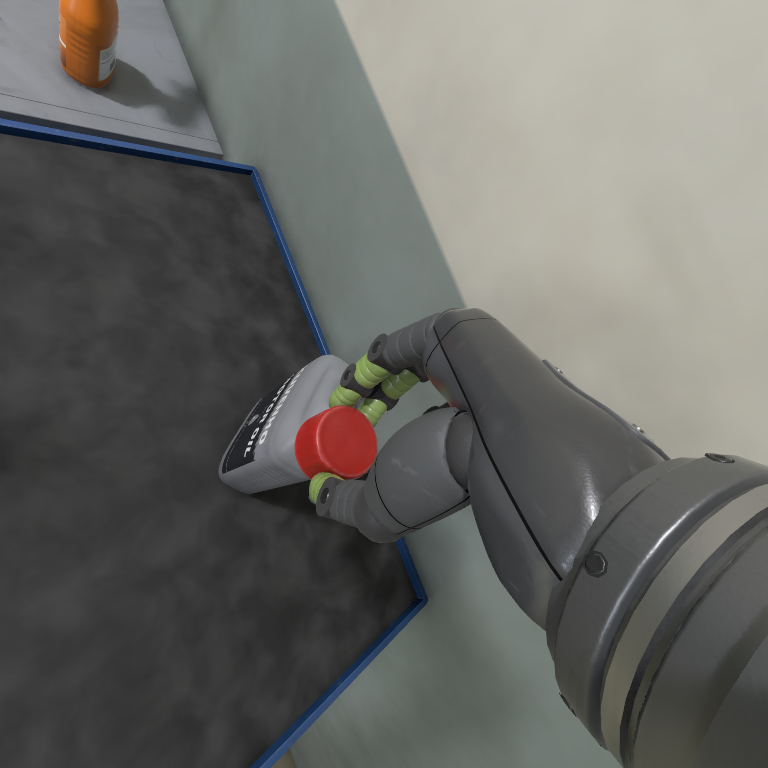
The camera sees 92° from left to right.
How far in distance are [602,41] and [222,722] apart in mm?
622

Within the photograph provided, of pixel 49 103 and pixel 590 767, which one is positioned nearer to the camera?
pixel 590 767

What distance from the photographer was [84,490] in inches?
12.79

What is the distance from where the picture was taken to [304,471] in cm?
18.8

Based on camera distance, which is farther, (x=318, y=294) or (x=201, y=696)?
(x=318, y=294)

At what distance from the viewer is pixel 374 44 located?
0.365m

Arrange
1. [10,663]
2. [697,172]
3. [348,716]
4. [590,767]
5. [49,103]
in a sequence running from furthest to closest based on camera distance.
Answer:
1. [348,716]
2. [49,103]
3. [590,767]
4. [10,663]
5. [697,172]

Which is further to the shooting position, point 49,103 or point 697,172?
point 49,103

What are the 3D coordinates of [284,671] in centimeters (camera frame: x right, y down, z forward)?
(-10.3, 29.8, 37.9)

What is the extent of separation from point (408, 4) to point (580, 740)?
74.9 cm

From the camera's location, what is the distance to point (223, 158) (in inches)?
24.19

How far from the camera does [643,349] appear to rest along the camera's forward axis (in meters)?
0.269

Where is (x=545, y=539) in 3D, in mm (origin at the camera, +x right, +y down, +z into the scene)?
(30, 29, 69)

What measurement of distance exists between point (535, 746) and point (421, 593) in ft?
0.670

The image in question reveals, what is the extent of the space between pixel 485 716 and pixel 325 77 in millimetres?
820

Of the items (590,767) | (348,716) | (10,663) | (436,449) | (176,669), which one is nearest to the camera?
(436,449)

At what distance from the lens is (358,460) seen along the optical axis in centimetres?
18.7

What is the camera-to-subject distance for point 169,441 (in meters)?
0.377

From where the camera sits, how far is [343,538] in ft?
1.526

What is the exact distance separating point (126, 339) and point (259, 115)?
37.4cm

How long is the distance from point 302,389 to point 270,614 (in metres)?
0.256

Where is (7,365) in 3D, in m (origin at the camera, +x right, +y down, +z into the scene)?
(-0.328, -0.016, 0.318)

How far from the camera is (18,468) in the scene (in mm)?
303
